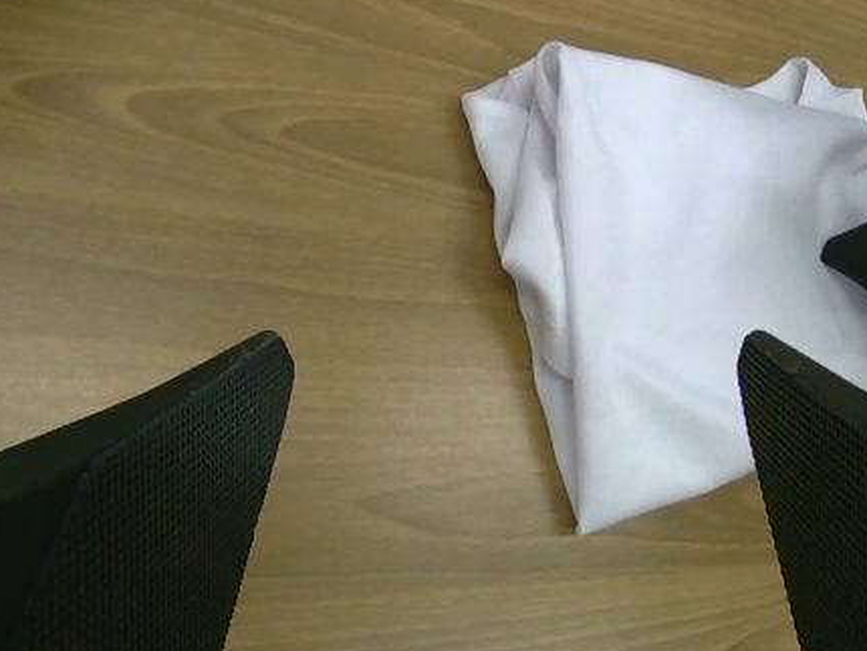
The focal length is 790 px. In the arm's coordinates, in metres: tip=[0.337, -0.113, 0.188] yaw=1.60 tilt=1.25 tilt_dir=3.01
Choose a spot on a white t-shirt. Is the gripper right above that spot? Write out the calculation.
White t-shirt: pixel (702, 244)
Spot straight below the gripper: (324, 441)
Error right in the image ≈ 0.163 m
Error up in the image ≈ 0.096 m
Image right, in the arm's axes = (cos(yaw), sin(yaw)) = (cos(1.60), sin(1.60)) = (-0.029, 1.000)
Image up, in the arm's axes = (-sin(yaw), cos(yaw)) = (-1.000, -0.029)
Move = error right × image right + error up × image up = 0.163 × (-0.029, 1.000) + 0.096 × (-1.000, -0.029) = (-0.101, 0.160) m
Goal = tip + move = (0.337, -0.113) + (-0.101, 0.160) = (0.236, 0.047) m
Distance to move = √((-0.101)² + 0.160²) = 0.189 m
Lined up (within 0.02 m)? 0.189 ≥ 0.02, so no
